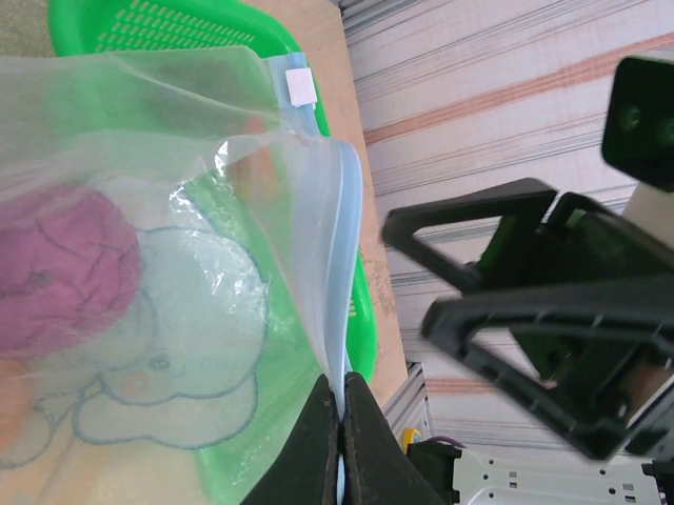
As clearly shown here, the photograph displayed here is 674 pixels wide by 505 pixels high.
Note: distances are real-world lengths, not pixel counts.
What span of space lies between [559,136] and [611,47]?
0.472 ft

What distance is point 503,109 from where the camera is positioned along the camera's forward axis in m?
0.713

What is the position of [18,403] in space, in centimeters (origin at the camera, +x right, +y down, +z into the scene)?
(-19.1, 9.3, 24.6)

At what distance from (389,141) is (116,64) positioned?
1.981 feet

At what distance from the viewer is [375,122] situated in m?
0.828

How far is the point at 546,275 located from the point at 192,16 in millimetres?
302

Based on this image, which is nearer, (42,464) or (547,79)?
(42,464)

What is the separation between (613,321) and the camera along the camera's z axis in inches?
4.77

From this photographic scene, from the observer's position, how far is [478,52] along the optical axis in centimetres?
72.0

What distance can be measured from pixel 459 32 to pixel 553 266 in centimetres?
68.6

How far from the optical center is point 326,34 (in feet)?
2.284

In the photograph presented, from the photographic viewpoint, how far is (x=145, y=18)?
0.930ft

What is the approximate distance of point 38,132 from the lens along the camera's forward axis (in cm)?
25.8

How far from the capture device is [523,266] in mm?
203

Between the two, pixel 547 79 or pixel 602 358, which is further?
pixel 547 79

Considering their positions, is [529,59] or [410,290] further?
[410,290]

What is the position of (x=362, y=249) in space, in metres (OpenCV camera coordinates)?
(0.050, 0.000, 0.691)

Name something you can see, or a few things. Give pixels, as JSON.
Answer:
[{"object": "zipper", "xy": [342, 274]}]
